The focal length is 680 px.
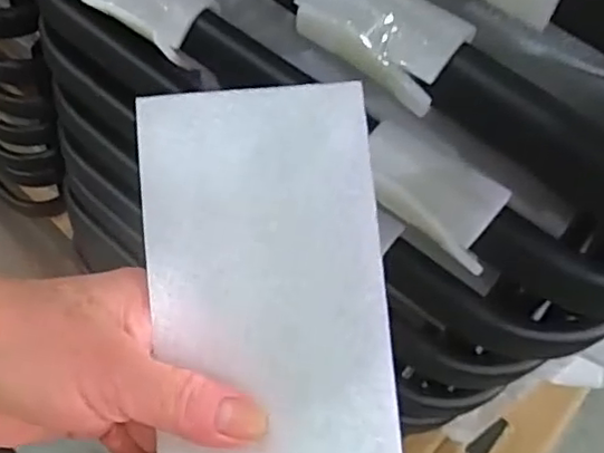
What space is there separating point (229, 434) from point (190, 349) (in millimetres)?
31

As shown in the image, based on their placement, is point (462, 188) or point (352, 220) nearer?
point (352, 220)

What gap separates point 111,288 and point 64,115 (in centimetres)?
51.6

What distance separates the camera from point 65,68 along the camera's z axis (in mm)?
605

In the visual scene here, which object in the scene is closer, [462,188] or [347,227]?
[347,227]

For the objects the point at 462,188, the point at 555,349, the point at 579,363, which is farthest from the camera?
the point at 579,363

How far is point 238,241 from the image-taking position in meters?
0.24

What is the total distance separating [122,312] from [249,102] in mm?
85

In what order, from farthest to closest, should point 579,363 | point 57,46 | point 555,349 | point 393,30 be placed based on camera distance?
point 579,363 > point 57,46 > point 555,349 > point 393,30

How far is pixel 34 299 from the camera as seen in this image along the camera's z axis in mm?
213

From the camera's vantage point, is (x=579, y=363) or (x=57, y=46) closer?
(x=57, y=46)

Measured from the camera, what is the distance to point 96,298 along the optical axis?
0.22 metres

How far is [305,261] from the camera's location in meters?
0.24

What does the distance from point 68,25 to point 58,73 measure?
0.09m

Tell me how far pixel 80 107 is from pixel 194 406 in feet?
1.61

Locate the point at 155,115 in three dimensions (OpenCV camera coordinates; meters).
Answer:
(-0.052, -0.039, 0.234)

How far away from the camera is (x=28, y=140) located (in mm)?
983

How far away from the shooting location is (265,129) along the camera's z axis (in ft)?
0.78

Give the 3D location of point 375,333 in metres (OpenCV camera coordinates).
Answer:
(0.023, 0.035, 0.235)

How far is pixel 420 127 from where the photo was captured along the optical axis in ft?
1.28

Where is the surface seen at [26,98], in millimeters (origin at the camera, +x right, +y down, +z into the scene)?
(-370, -171, 867)

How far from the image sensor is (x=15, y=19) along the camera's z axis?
712 mm

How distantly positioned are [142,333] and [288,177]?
0.07 metres
